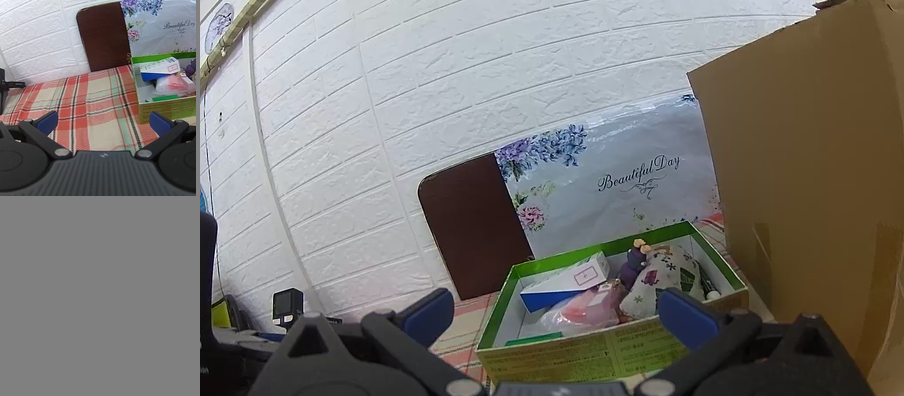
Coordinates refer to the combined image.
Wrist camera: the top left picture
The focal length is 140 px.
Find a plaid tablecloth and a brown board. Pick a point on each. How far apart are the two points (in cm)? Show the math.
Plaid tablecloth: pixel (92, 97), depth: about 41.5 cm
Brown board: pixel (105, 37), depth: about 49.6 cm
Offset in the image plane: about 21.1 cm
Depth offset = 49.6 - 41.5 = 8.1 cm
Straight-line distance = sqrt(offset in the image plane^2 + depth offset^2) = sqrt(21.1^2 + 8.1^2) = 22.6 cm
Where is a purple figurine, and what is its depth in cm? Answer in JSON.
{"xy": [194, 67], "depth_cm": 32.1}
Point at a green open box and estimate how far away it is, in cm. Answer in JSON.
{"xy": [178, 107], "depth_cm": 26.0}
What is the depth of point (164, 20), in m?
0.47
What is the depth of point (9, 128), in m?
0.08
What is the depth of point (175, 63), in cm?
34.5
